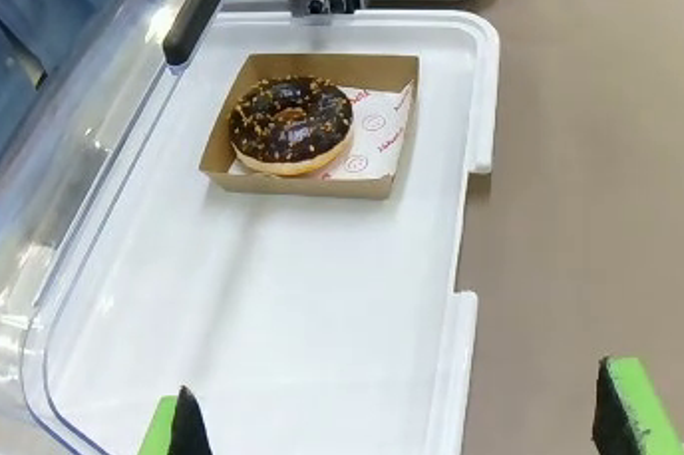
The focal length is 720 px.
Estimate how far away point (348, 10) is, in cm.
61.2
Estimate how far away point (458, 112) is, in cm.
53.8
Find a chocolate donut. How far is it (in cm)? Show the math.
Pixel: (293, 122)
Opposite edges: (229, 126), (350, 126)
Apparent size = 350 − 229 = 121 px
Real size ≈ 9.0 cm
Distance from the camera = focal length × real size ÷ apparent size = 720 × 9.0 ÷ 121 = 53.6 cm
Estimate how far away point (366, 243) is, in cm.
47.5
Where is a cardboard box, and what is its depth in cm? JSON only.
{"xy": [378, 72], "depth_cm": 56.3}
